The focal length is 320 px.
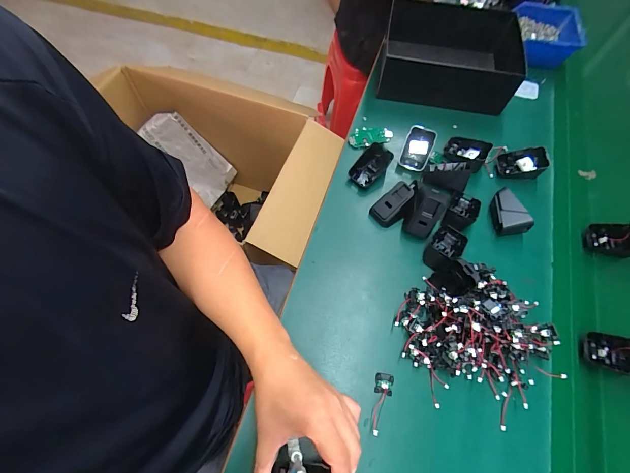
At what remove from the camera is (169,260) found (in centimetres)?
38.4

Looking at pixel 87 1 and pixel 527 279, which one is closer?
pixel 527 279

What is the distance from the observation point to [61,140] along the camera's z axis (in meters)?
0.227

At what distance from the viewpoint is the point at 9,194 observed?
0.639 feet

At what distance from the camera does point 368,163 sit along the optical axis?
1.713 feet

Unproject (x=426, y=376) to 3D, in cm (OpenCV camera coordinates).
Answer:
(14.1, 17.6, 40.4)

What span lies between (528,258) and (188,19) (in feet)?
6.004

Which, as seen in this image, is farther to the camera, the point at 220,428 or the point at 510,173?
the point at 510,173

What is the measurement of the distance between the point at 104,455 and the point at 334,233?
1.163 ft

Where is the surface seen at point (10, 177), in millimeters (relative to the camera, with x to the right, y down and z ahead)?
(-187, -36, 196)

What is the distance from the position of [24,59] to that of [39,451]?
262 mm

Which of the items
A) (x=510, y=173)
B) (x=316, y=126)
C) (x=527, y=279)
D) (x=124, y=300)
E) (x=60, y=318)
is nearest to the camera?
(x=60, y=318)

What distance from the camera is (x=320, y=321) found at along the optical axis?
1.415ft

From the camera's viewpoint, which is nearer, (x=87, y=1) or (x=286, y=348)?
(x=286, y=348)

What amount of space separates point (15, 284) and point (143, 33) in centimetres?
170.3

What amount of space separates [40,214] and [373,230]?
392 millimetres

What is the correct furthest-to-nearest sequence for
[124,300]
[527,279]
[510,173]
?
[510,173] > [527,279] > [124,300]

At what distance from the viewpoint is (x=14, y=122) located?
0.202 meters

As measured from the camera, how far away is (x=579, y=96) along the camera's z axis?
0.618m

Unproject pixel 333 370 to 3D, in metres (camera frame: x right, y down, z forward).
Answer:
(0.023, 0.169, 0.405)

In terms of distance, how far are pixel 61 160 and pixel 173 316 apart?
0.600 feet

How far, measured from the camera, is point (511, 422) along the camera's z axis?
0.376 meters

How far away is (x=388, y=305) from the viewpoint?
1.450ft
